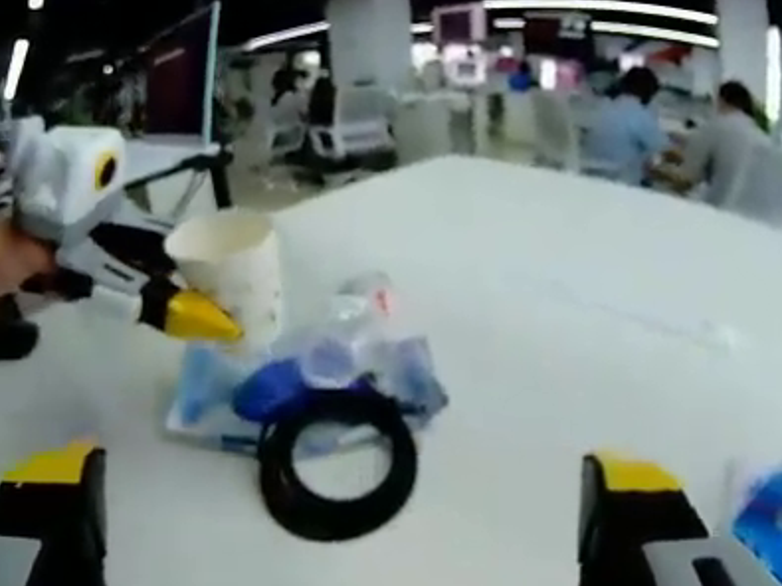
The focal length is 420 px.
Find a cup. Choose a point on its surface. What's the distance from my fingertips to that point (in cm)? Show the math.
Where the fingertips would meet: pixel (370, 442), depth ~ 12.8 cm
Cup: pixel (240, 254), depth ~ 24.0 cm
Forward = object depth - fingertip depth = 24.0 - 12.8 = 11.2 cm
Right of the fingertips ~ -6.7 cm
Down from the fingertips ~ -6.5 cm
Total distance = sqrt(forward**2 + right**2 + down**2) = sqrt(11.2**2 + (-6.7)**2 + (-6.5)**2) = 14.6 cm
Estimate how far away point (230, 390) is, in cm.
33.2
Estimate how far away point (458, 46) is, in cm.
310.3
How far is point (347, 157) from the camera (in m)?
3.378
